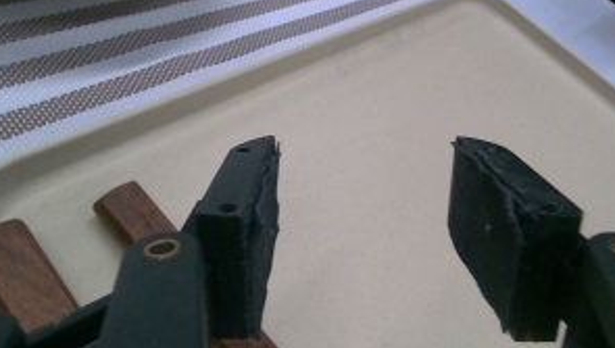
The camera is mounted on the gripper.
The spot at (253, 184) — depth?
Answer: 3.4 in
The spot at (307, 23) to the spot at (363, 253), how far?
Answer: 5.8 in
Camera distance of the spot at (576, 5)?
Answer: 17.2 in
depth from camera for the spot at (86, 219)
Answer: 6.0 in
